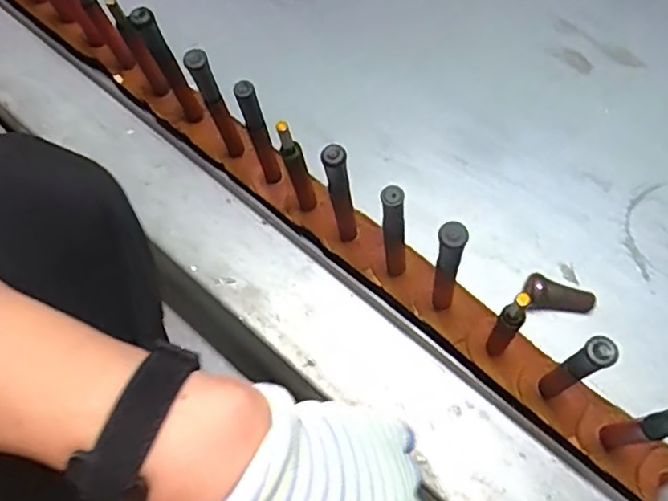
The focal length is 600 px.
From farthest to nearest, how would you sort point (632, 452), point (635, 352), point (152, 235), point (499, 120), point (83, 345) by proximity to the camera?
1. point (499, 120)
2. point (152, 235)
3. point (635, 352)
4. point (632, 452)
5. point (83, 345)

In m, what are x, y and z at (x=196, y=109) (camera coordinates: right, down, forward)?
(-0.140, -0.143, 0.613)

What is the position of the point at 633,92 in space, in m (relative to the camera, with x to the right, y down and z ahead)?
(0.306, -0.161, 0.616)

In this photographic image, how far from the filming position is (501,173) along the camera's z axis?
1.967 feet

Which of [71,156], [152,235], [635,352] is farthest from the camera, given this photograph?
[152,235]

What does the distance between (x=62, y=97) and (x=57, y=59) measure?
56mm

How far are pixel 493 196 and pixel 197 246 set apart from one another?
290 mm

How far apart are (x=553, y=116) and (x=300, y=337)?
1.137 feet

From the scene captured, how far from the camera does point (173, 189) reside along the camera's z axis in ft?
2.000

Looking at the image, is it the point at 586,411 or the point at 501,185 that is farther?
the point at 501,185

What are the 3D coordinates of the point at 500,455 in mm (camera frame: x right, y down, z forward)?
(135, 167, 489)

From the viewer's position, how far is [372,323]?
54.0 cm

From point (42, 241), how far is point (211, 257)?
23.0cm

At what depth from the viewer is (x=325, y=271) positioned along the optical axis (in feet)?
1.850

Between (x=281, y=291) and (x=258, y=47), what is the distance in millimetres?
1154

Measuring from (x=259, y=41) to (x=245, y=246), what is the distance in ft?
3.636

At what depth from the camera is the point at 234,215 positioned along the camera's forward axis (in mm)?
594

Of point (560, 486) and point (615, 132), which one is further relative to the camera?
point (615, 132)

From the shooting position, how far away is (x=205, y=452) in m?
0.242

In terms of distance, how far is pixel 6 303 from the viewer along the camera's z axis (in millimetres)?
258

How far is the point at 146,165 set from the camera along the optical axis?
0.624 m

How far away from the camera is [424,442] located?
0.494 m

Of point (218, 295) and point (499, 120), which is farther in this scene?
point (499, 120)
